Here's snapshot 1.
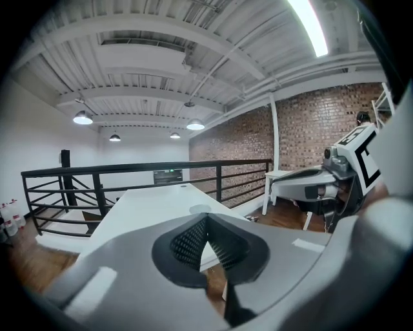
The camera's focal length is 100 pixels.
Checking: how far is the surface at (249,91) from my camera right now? 6.9 feet or so.
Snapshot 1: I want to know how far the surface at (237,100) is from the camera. Its depth is about 9.4 feet.
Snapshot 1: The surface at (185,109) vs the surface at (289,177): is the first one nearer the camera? Nope
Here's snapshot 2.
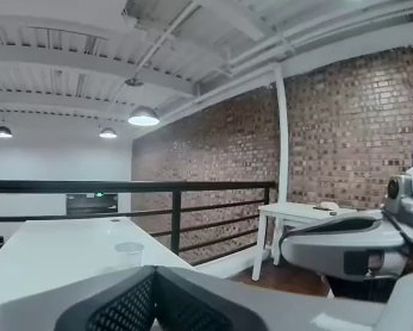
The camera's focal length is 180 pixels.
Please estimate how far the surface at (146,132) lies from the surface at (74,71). Best guess: 11.0 feet.
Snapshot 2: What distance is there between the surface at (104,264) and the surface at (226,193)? ~9.2 feet
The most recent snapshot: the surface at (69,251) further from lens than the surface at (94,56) Nope
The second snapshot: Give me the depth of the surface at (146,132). Approximately 18.0 feet.
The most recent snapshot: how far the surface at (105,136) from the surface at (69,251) I get 15.9 feet.
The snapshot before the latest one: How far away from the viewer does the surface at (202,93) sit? Its depth is about 8.6 feet.
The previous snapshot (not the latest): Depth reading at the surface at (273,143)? I'd say 6.7 feet.
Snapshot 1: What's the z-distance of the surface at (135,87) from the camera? Depth: 6.1 feet.
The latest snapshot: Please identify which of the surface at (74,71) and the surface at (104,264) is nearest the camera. Should be the surface at (104,264).
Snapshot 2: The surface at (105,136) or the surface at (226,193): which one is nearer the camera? Pretty sure it's the surface at (226,193).
